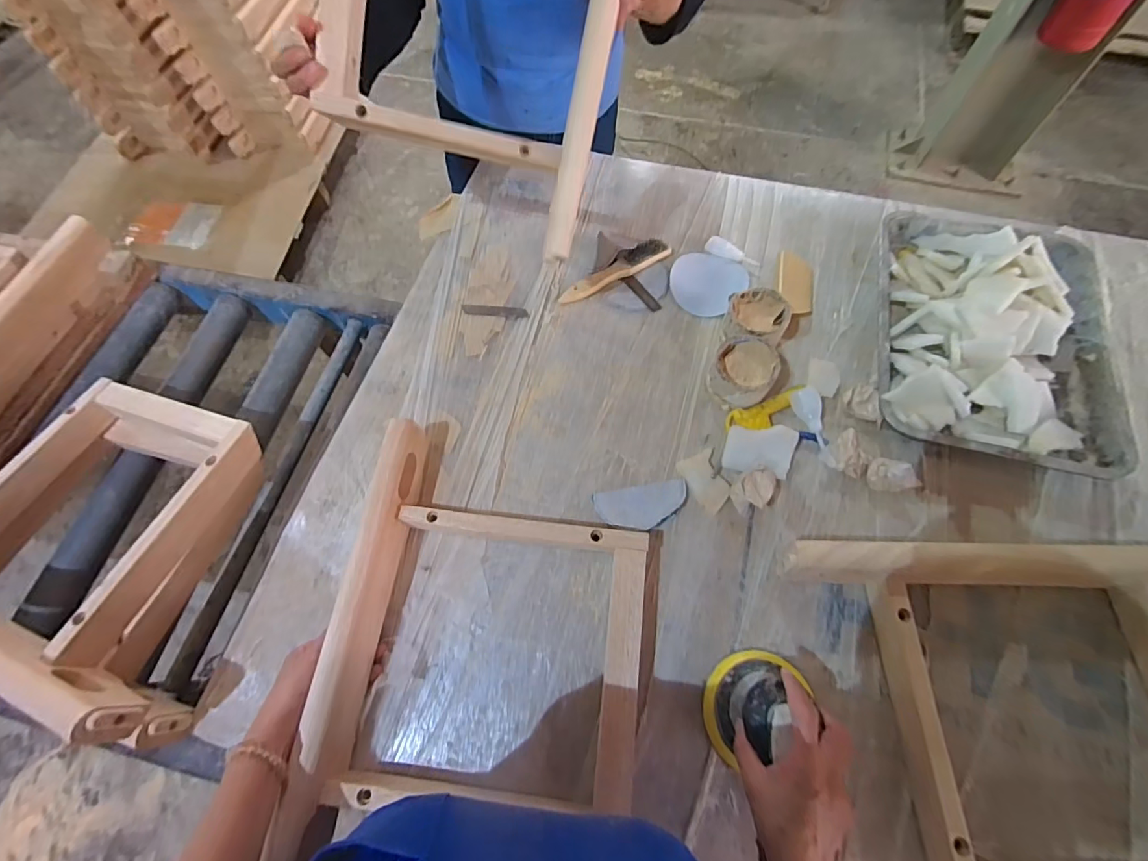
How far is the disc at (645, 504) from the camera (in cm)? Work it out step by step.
Edge pixels: (594, 511), (687, 495)
Real size parallel to the image plane ~ 11.8 cm
Size in pixels = sqrt((687 - 594)**2 + (511 - 495)**2) = 94 px
Focal length ~ 480 px
Depth = focal length * real size / size in pixels = 480 * 11.8 / 94 = 60.3 cm
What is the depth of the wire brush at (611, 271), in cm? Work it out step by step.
Edge pixels: (559, 299), (667, 244)
Real size parallel to the image plane ~ 19.1 cm
Size in pixels = sqrt((667 - 559)**2 + (299 - 244)**2) = 121 px
Depth = focal length * real size / size in pixels = 480 * 19.1 / 121 = 75.8 cm
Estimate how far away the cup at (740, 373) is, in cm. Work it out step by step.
Edge pixels: (708, 373), (780, 373)
Real size parallel to the image plane ~ 9.7 cm
Size in pixels = 780 - 708 = 72 px
Depth = focal length * real size / size in pixels = 480 * 9.7 / 72 = 64.7 cm
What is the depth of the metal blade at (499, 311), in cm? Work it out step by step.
Edge pixels: (461, 309), (528, 314)
Real size parallel to the image plane ~ 10.4 cm
Size in pixels = sqrt((528 - 461)**2 + (314 - 309)**2) = 67 px
Depth = focal length * real size / size in pixels = 480 * 10.4 / 67 = 74.5 cm
